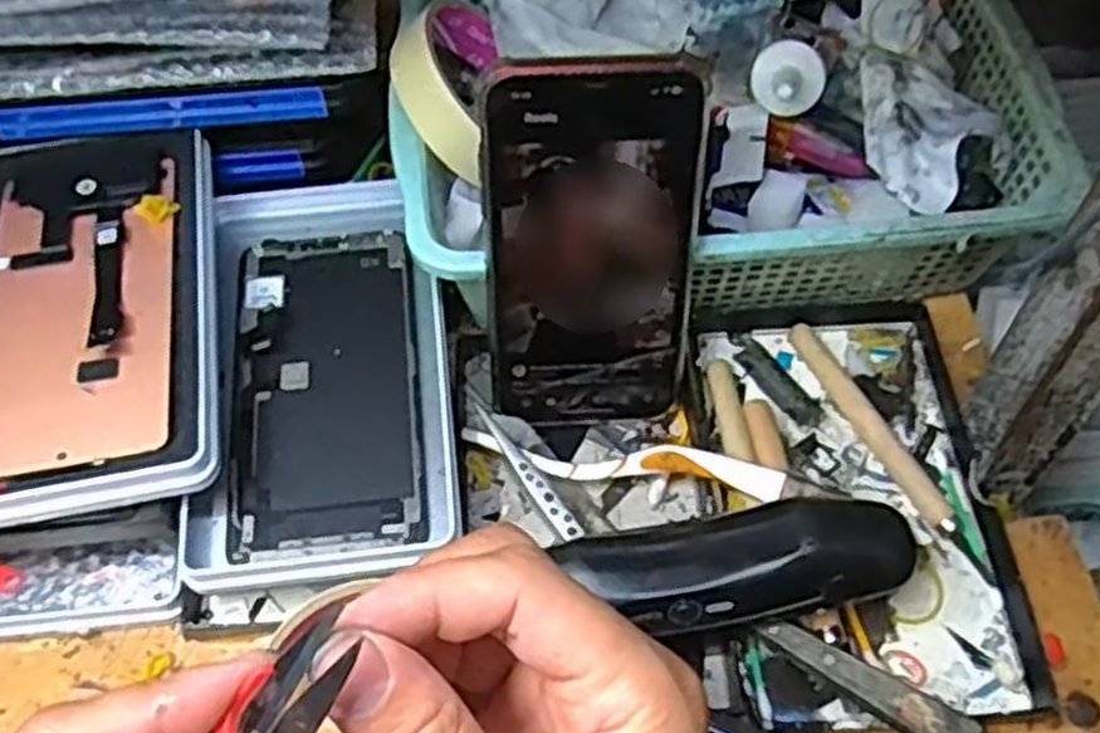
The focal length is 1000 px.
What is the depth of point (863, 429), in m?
0.41
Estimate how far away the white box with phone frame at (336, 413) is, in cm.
40.7
